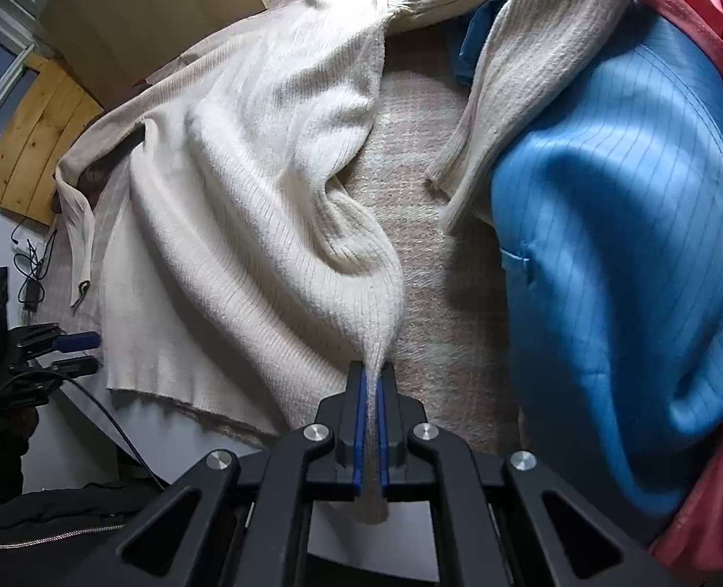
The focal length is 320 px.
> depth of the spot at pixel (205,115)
The distance between the lens and the spot at pixel (205,115) is 20.2 cm.
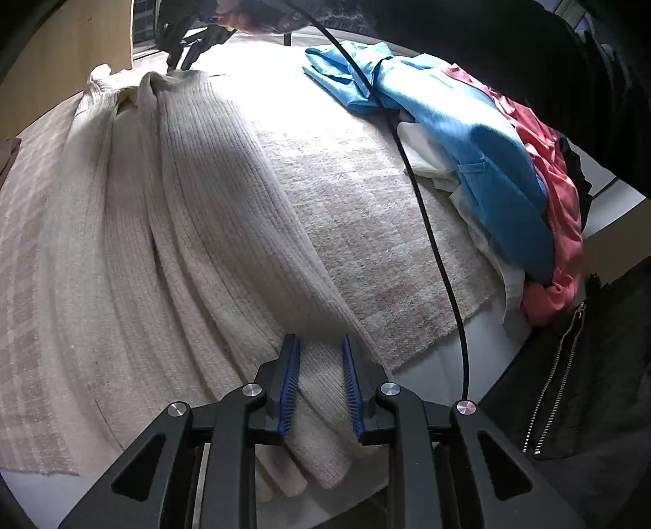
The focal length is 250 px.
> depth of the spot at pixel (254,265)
The distance between the lens and the spot at pixel (254,265) is 12.5 cm.
